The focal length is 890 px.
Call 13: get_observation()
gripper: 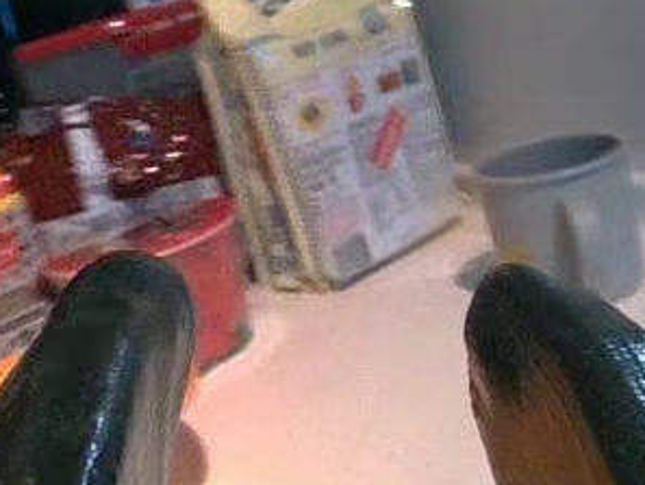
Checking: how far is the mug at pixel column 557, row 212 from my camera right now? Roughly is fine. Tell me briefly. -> The mug at pixel column 557, row 212 sits about 18 inches away.
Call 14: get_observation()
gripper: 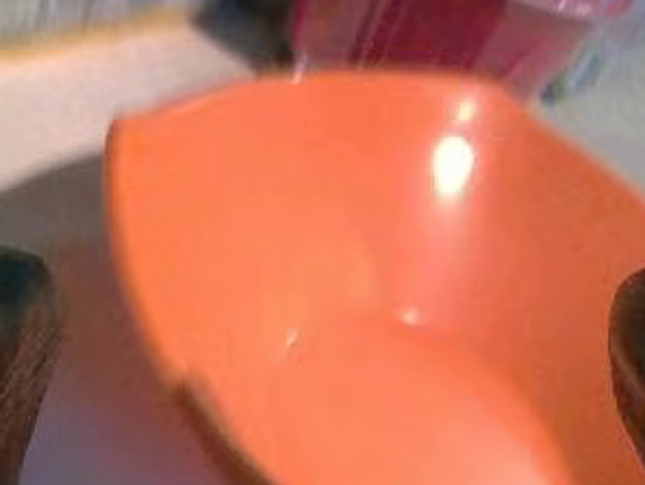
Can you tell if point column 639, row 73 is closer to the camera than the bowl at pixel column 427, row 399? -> no
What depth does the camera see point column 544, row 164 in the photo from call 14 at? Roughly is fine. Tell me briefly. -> 11 inches or so.
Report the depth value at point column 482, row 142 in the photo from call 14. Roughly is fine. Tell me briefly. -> I'd say 11 inches.
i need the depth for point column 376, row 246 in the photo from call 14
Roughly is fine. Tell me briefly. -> 10 inches from the camera.
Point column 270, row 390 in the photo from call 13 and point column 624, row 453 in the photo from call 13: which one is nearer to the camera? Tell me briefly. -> Going with point column 624, row 453 in the photo from call 13.
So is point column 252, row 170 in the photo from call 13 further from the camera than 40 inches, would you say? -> no
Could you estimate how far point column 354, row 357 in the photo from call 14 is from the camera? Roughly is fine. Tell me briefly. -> 10 inches, roughly.
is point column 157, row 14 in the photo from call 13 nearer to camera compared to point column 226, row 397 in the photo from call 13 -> no
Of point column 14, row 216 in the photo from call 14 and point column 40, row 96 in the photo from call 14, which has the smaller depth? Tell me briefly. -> Point column 14, row 216 in the photo from call 14, it seems.
